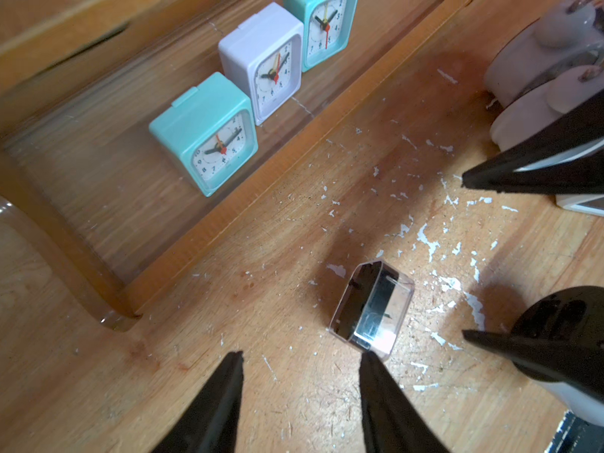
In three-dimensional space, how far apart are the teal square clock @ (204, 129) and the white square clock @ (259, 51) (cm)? 6.9
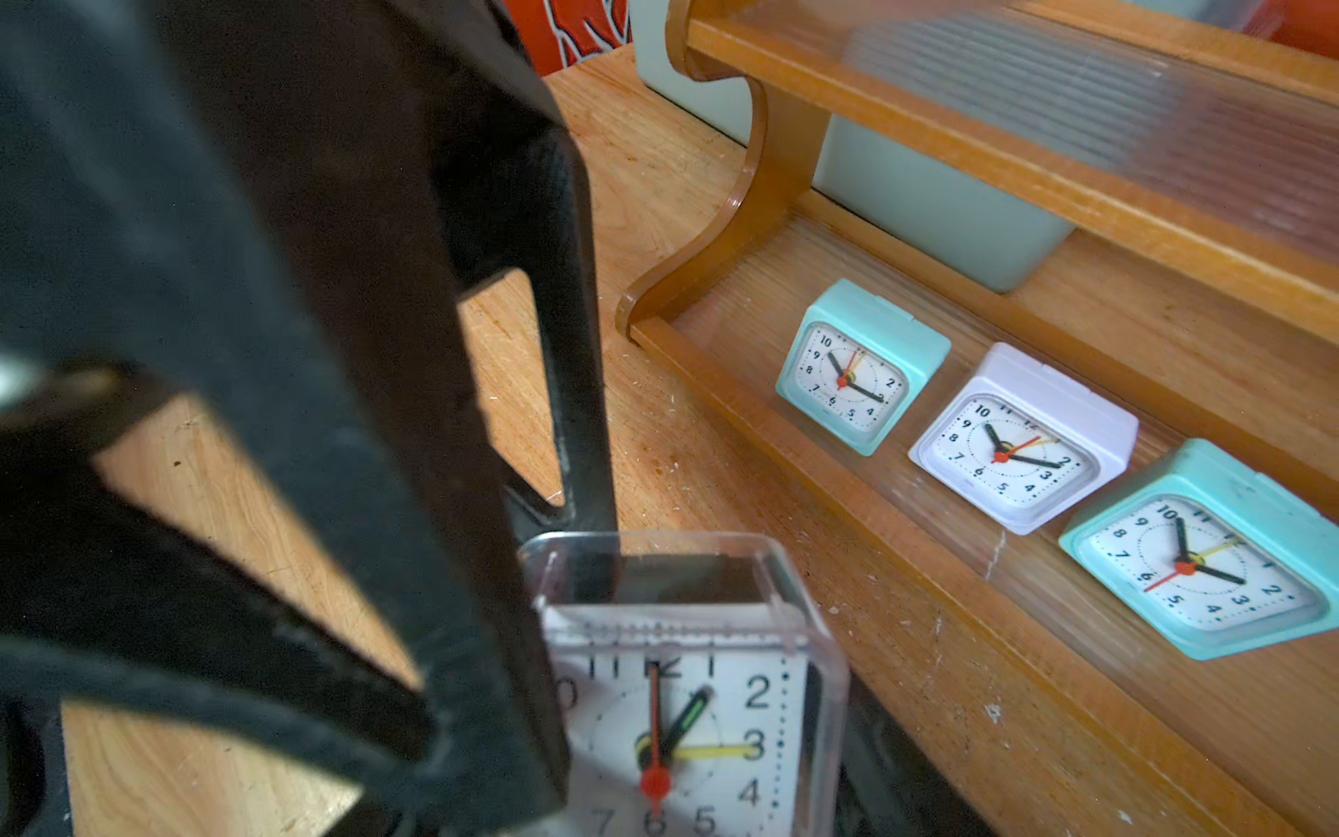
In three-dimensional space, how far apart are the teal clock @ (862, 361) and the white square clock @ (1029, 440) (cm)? 7.3
